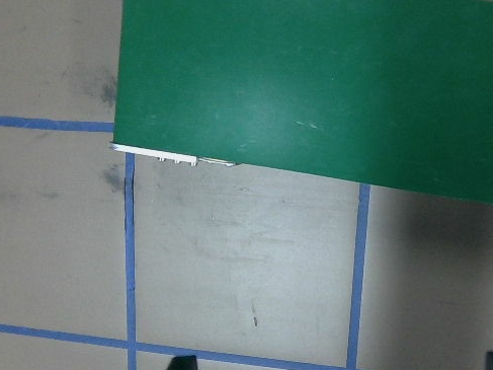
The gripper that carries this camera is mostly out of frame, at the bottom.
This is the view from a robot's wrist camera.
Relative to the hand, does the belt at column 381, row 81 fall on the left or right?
Right
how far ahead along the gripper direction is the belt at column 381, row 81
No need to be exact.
22 centimetres
